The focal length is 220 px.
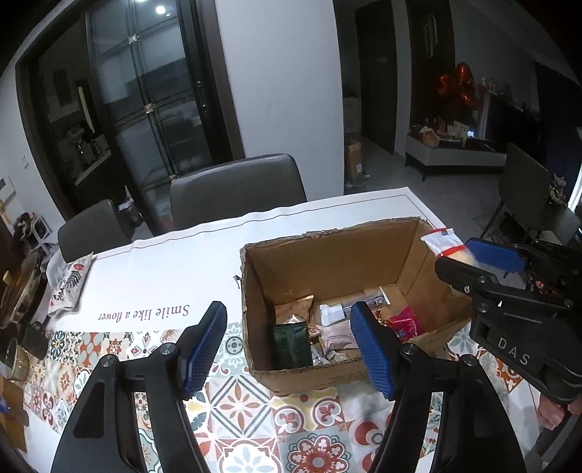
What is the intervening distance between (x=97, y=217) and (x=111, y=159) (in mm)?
1900

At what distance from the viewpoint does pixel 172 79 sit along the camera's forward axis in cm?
85.9

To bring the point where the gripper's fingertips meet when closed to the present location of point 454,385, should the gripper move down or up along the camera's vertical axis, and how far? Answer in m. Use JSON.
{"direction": "down", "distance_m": 0.019}

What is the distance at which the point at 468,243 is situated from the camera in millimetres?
140

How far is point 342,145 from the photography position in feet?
4.08

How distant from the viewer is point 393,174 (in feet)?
6.82

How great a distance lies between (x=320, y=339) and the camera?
0.939 feet

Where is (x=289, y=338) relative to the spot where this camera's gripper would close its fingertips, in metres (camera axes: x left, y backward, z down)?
(-0.002, -0.142, 0.083)

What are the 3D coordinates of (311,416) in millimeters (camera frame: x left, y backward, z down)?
(-31, -234, 223)

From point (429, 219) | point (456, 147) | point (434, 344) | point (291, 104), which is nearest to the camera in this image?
point (434, 344)

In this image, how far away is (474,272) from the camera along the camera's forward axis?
0.10m

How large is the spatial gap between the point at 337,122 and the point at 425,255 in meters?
1.15

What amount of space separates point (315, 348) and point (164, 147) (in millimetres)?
1397

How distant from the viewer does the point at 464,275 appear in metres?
0.11

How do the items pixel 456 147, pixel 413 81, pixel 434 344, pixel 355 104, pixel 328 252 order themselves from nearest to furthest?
pixel 434 344
pixel 328 252
pixel 413 81
pixel 456 147
pixel 355 104

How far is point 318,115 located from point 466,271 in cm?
123.7

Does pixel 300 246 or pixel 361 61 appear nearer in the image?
pixel 300 246

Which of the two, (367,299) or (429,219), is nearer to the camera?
(367,299)

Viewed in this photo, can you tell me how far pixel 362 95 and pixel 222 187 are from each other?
10.416 feet

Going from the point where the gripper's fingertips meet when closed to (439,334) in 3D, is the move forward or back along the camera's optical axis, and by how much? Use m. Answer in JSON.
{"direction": "forward", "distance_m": 0.026}

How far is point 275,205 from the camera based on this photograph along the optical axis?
0.59 m

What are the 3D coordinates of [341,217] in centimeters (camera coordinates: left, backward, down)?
(-12.5, -51.4, -7.2)

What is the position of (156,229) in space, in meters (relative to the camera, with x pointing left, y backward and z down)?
(1.010, -1.496, -0.136)

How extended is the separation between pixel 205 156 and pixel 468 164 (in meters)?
2.67

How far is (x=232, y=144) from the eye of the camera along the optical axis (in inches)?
44.62

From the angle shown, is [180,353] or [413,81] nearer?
[180,353]

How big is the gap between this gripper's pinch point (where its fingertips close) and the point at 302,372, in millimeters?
66
